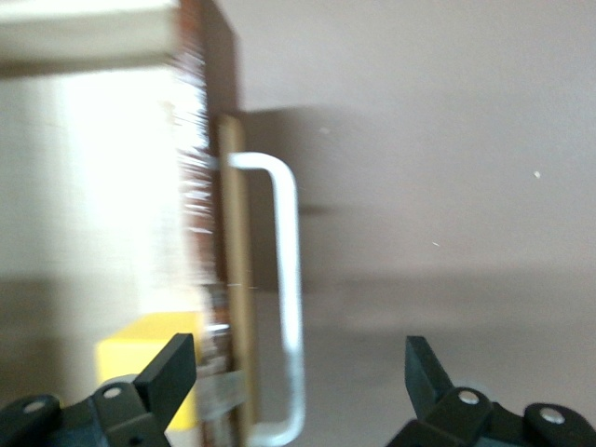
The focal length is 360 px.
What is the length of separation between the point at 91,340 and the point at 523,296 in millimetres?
353

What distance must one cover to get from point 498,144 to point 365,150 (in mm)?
113

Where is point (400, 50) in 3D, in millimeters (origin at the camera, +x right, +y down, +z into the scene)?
(88, -155, 314)

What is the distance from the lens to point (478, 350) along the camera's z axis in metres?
0.329

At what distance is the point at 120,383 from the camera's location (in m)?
0.115

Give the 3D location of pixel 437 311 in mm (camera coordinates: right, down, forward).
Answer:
(126, 77, 331)

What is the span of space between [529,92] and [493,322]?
202 millimetres

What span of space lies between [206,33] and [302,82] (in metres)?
0.163

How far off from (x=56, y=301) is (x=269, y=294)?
6.90 inches

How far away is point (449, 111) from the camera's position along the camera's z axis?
12.31 inches

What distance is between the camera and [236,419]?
180 mm

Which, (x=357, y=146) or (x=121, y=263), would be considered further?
(x=357, y=146)

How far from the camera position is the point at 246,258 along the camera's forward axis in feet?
0.659

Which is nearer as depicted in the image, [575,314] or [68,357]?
[68,357]

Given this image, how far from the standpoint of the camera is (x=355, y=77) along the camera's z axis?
322 millimetres

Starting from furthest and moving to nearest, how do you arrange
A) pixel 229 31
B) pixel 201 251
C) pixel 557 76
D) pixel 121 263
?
pixel 557 76 > pixel 121 263 > pixel 229 31 > pixel 201 251

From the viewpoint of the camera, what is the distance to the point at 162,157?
0.235 metres

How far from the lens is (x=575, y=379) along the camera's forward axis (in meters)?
0.318

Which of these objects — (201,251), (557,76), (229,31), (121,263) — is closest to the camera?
(201,251)

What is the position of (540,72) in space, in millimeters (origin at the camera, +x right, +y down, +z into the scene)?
(200, -130, 298)

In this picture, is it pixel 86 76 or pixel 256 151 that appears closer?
pixel 86 76

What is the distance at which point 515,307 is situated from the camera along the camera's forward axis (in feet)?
1.051

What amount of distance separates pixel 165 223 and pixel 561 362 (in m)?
0.353
